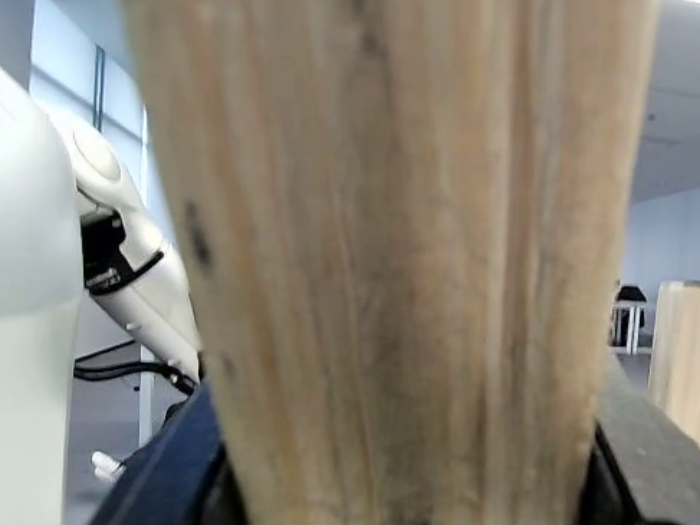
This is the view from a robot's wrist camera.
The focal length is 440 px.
Given the point at (x=111, y=271) and the point at (x=531, y=403), the farther one from the lens is the point at (x=111, y=271).
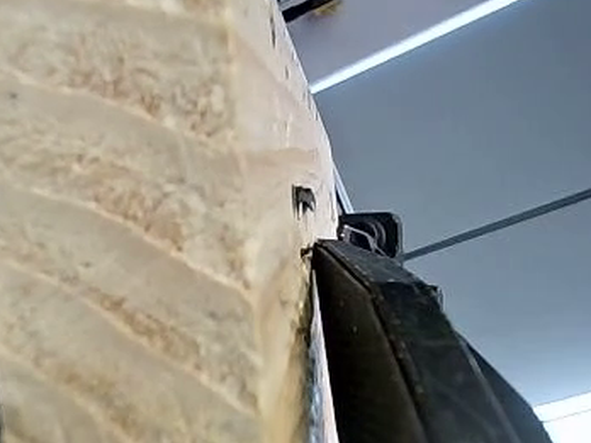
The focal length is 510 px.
Given the point at (x=328, y=262) and the point at (x=109, y=433), the farther one from the lens is the point at (x=328, y=262).
